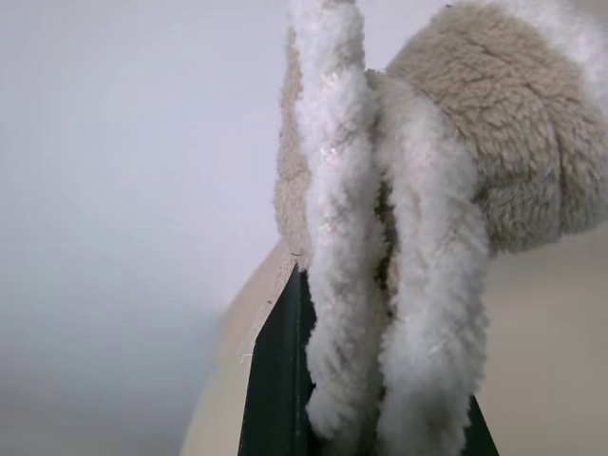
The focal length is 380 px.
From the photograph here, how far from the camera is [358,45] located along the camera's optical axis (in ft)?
0.203

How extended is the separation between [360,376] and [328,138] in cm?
3.9

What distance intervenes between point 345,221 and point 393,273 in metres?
0.012

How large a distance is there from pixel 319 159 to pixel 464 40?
0.046 meters

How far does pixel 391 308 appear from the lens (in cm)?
6.4

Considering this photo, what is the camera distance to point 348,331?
0.200ft

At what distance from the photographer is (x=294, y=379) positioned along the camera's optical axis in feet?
0.195

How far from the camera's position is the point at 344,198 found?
0.197 feet

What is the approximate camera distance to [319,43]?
61mm

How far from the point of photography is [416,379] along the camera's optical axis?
0.192 ft

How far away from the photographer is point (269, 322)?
0.225 ft

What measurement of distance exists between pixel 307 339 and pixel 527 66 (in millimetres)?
65

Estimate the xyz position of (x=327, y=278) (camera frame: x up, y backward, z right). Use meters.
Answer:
(-0.009, -0.062, 0.004)

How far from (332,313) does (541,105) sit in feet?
0.178

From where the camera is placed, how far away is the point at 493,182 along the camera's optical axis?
7.1 centimetres

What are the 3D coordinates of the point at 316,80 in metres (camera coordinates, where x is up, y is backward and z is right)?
(0.024, -0.062, 0.003)

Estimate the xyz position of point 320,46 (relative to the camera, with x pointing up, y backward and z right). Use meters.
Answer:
(0.030, -0.061, 0.003)

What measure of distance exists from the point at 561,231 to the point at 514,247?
10 mm
